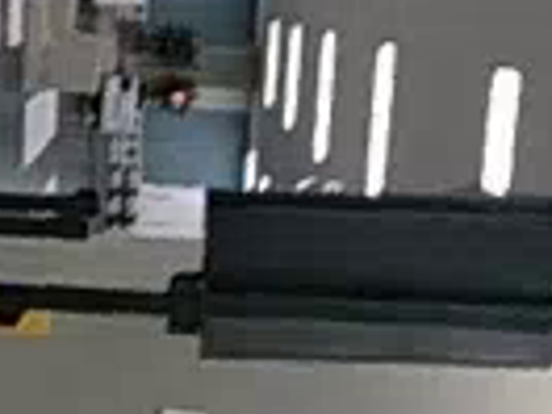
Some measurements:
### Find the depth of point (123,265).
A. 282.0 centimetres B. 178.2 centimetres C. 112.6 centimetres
A. 282.0 centimetres

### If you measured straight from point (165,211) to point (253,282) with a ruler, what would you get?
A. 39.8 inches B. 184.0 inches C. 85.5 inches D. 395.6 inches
D. 395.6 inches

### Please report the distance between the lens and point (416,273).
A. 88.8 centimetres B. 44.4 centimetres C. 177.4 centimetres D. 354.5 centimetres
C. 177.4 centimetres

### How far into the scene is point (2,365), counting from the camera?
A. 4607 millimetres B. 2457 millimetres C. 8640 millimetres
B. 2457 millimetres

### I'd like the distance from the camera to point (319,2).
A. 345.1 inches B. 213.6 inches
A. 345.1 inches

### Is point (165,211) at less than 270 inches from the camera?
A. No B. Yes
A. No

